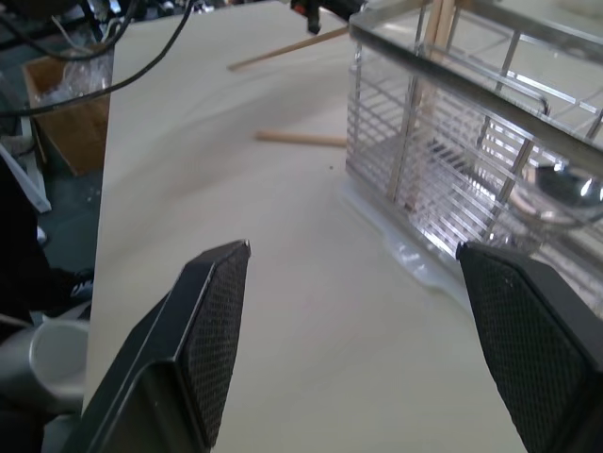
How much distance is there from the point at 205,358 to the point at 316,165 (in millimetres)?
298

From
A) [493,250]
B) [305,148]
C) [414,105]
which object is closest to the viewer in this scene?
[493,250]

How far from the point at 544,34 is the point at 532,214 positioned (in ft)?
0.321

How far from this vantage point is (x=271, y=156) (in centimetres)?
36.3

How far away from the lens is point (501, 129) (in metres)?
0.170

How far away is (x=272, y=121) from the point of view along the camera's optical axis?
1.310 feet

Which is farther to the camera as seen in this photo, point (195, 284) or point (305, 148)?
point (305, 148)

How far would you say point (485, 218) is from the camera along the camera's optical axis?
0.774 feet

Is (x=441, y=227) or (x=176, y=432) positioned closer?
(x=176, y=432)

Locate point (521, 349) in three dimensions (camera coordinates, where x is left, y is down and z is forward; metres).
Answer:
(-0.042, 0.023, 0.070)

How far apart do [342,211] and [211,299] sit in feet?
0.818

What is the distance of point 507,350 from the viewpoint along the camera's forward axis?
7.5cm

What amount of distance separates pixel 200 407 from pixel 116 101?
46.5cm

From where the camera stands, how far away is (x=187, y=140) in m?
0.388

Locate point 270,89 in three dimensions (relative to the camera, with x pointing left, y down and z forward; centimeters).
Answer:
(3.0, -16.4, 44.1)

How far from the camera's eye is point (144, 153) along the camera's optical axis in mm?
379

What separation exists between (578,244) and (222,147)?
301 mm

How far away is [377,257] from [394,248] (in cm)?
1.5

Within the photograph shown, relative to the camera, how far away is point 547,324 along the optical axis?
6.2 centimetres

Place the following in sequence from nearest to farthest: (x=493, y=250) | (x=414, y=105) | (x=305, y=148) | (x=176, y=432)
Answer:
(x=176, y=432)
(x=493, y=250)
(x=414, y=105)
(x=305, y=148)

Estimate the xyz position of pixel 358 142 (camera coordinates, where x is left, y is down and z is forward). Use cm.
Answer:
(-5.2, -7.2, 31.4)

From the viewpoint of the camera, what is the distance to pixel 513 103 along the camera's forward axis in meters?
0.156

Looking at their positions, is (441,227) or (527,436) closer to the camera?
(527,436)
